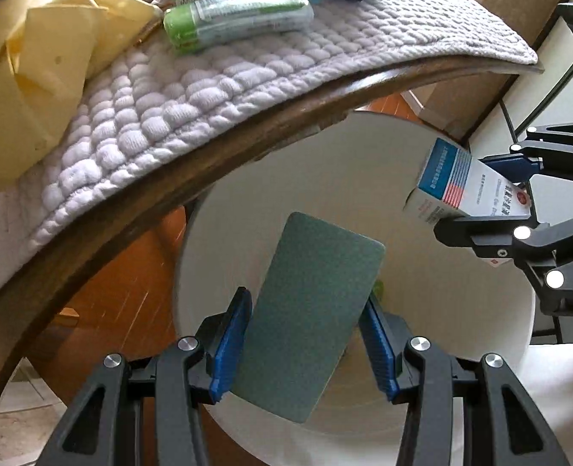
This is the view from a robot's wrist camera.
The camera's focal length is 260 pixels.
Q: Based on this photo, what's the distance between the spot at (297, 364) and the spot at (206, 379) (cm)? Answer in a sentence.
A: distance from the spot at (297, 364) to the spot at (206, 379) is roughly 3.9 cm
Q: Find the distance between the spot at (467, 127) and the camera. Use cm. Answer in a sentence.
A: Judging by eye, the spot at (467, 127) is 110.2 cm from the camera.
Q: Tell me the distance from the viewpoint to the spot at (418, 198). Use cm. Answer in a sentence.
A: The spot at (418, 198) has a depth from the camera of 14.2 cm.
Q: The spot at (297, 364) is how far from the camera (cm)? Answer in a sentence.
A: Measured from the camera, the spot at (297, 364) is 8.9 cm away.
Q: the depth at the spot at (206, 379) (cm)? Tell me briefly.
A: The depth of the spot at (206, 379) is 6.1 cm.
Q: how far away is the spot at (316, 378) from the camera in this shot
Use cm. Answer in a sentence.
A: The camera's distance to the spot at (316, 378) comes out to 8.7 cm.
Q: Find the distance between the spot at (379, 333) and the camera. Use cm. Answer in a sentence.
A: From the lens, the spot at (379, 333) is about 7.7 cm away.
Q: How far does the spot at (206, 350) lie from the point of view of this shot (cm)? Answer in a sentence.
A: From where the picture was taken, the spot at (206, 350) is about 7.2 cm away.
